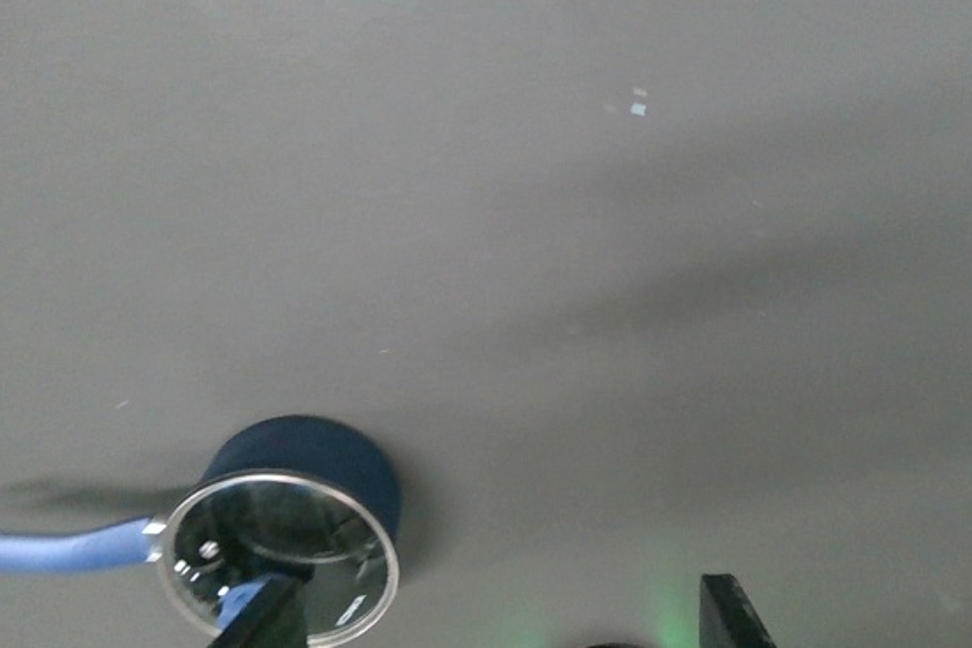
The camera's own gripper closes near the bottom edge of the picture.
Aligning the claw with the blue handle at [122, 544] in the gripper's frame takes 0.298 m to the left and 0.097 m down.
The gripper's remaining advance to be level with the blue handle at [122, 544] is 0.317 m.
